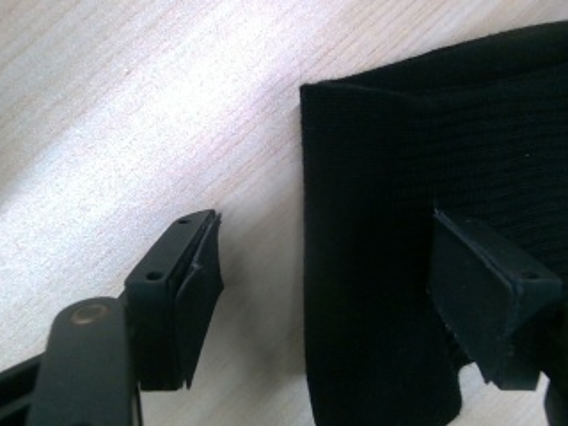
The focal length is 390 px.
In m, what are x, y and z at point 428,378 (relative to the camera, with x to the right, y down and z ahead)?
(0.037, 0.042, 0.098)

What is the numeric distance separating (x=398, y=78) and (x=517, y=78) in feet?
0.095

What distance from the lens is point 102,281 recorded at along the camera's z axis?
0.101 meters

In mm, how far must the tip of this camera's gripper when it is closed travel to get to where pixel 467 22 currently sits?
79

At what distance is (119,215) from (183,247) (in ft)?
0.119

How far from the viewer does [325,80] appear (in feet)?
0.358

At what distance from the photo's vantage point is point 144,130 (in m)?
0.101

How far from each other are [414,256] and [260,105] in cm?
5.7

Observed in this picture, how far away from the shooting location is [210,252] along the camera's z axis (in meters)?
0.084

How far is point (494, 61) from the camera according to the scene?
96 millimetres

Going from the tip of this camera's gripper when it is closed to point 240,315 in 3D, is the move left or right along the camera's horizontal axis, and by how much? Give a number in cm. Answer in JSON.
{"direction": "left", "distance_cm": 2.3}

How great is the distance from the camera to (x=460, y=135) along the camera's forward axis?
3.57 inches

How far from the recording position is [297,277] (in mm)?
106

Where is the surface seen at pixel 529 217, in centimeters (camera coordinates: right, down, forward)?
(6.4, 0.1, 10.0)

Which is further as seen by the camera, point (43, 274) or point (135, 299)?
point (43, 274)

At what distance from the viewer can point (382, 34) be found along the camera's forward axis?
0.112 meters

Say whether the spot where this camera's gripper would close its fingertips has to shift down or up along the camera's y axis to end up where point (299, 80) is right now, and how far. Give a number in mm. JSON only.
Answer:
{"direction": "up", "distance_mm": 44}

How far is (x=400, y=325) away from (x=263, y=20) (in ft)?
0.290

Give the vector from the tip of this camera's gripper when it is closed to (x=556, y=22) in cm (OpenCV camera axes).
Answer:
(7.4, -6.6, 0.6)

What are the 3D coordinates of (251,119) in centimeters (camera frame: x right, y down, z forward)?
(-0.9, -2.6, 10.6)

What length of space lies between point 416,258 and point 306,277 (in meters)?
0.029

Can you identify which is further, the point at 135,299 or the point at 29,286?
the point at 29,286

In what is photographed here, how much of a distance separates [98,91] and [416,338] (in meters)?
0.102

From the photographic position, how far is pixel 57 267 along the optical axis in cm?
9.9

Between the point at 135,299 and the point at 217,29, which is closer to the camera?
the point at 135,299
